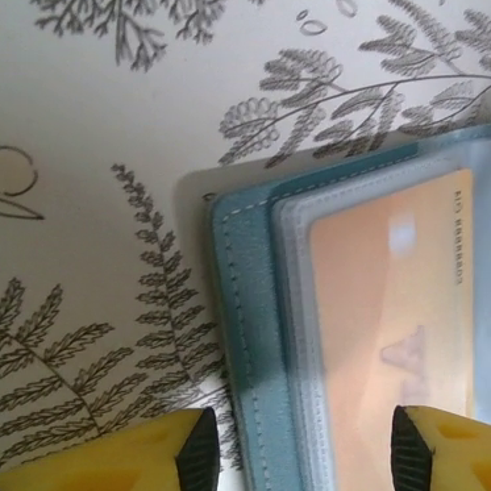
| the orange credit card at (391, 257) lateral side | Right. |
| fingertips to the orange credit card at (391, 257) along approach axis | 3 cm. |
